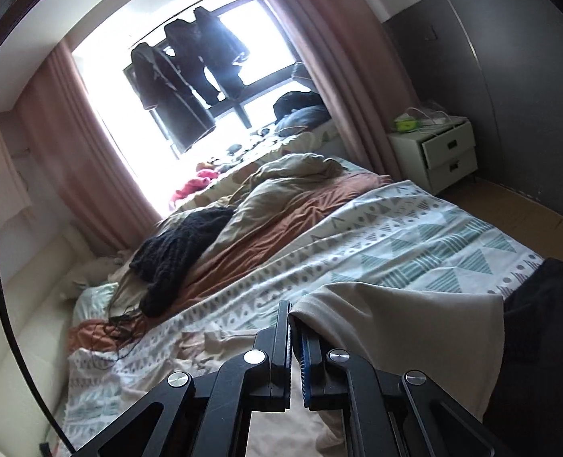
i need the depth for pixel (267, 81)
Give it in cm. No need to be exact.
211 centimeters
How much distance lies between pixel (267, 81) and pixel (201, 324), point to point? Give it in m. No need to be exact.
2.24 meters
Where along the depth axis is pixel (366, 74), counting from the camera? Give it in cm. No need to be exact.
119 centimeters
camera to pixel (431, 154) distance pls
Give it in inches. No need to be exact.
41 inches
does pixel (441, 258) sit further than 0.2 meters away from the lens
Yep
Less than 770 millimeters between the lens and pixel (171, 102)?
Nope
